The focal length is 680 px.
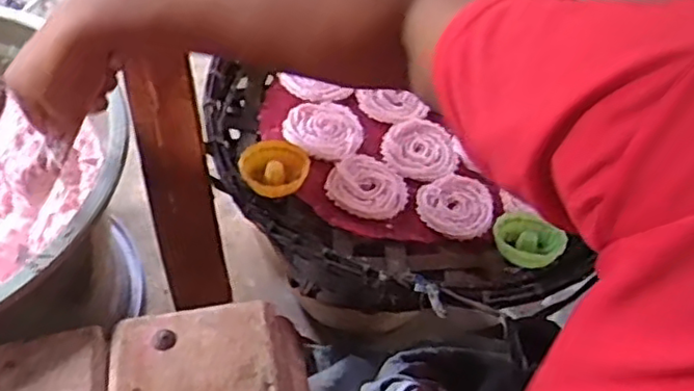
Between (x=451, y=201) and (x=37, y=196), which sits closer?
(x=37, y=196)

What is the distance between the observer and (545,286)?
576 millimetres

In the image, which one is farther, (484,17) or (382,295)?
(382,295)

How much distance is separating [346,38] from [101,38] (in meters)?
0.162

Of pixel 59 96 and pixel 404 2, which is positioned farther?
pixel 59 96

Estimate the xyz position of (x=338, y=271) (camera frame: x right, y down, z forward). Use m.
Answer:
(-0.007, 0.063, 0.565)

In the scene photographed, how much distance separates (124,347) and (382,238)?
23.2cm

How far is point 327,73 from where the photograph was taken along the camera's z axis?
0.448m

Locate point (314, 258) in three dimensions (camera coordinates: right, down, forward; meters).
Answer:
(-0.027, 0.052, 0.566)

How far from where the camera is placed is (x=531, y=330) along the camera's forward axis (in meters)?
0.703

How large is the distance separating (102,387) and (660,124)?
0.416m

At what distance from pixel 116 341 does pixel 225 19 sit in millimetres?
255

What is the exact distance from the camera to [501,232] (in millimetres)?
611

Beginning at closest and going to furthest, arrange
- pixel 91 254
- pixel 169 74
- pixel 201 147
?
pixel 169 74 → pixel 201 147 → pixel 91 254

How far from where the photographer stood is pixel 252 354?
512mm

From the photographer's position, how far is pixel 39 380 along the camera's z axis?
49.5 centimetres

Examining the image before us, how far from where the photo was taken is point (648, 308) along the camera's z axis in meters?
0.263

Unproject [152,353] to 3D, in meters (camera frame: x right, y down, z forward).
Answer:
(-0.145, 0.117, 0.509)

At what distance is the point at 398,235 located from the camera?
60.9cm

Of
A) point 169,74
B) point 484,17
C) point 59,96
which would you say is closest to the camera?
point 484,17

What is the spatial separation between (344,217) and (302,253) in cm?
6.3

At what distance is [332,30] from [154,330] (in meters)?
0.266

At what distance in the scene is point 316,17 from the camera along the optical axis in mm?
430
